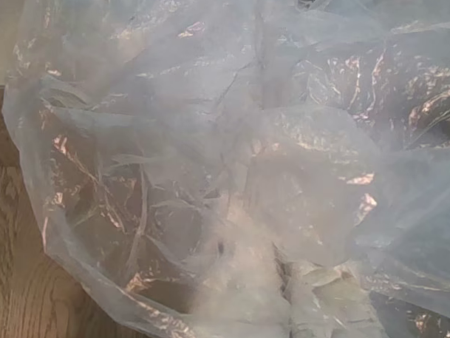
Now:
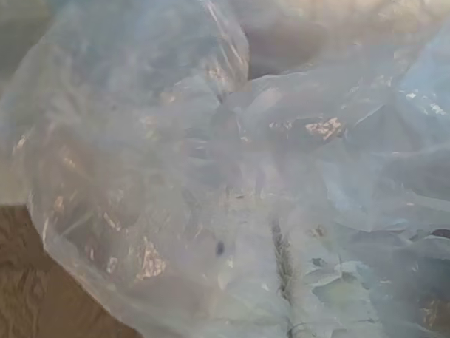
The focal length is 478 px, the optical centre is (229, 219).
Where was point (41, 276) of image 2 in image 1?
[12, 173]
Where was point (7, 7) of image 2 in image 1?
out of view
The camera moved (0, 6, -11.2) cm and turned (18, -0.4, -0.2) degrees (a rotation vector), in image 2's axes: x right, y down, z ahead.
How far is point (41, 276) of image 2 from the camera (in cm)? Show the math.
Match in image 1: (12, 173)
Lens distortion: small
Without the rotation = (12, 173) rotated by (-18, 0.4, 0.2) degrees = (12, 324)
Disparity in y = 324 - 276 = 48 px
Pixels from centre = 324 - 219 = 105 px
Depth = (focal length * move down - pixels from centre * move ahead) / disparity = (478 * 6 - 105 * (-11.2)) / 48 = (2868 - (-1176)) / 48 = 4044 / 48 = 84.2 cm
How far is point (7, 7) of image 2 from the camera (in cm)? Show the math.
Match in image 1: out of view, so can't triangulate
Depth by eye ≈ 127.1 cm
